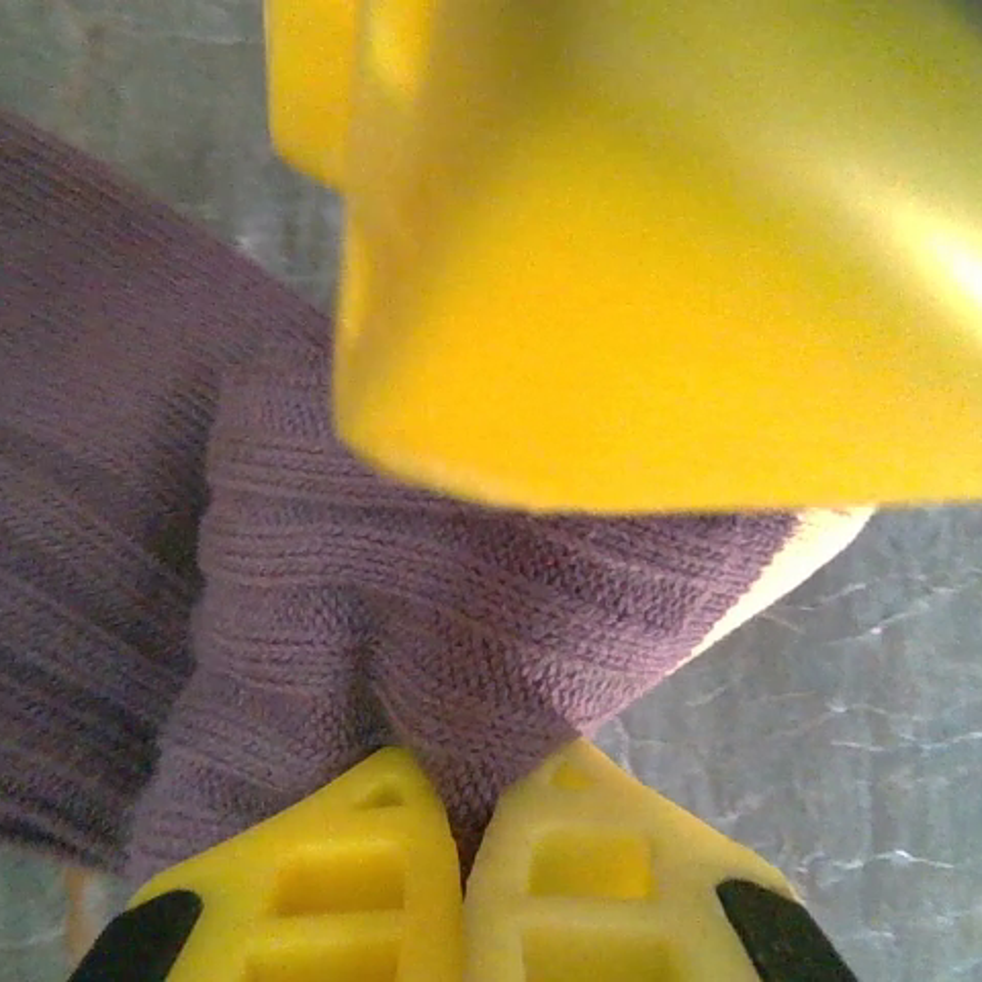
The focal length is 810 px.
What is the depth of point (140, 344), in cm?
10.9
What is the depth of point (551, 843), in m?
0.071
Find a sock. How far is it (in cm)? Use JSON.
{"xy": [76, 680], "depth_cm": 10.2}
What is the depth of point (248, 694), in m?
0.086
